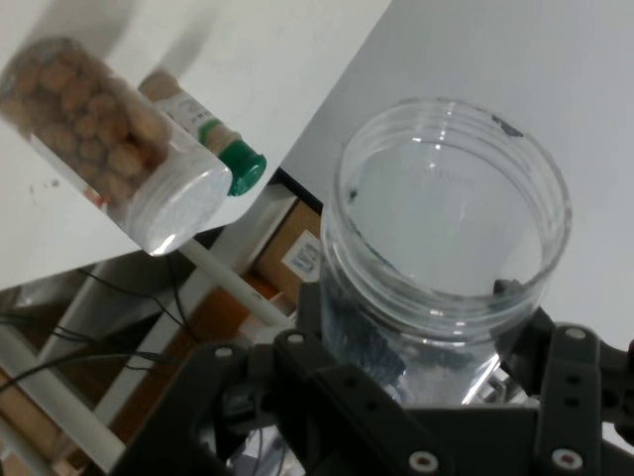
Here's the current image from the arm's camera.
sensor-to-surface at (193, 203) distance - 0.328 m
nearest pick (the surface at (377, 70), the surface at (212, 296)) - the surface at (377, 70)
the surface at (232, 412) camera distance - 0.134 m
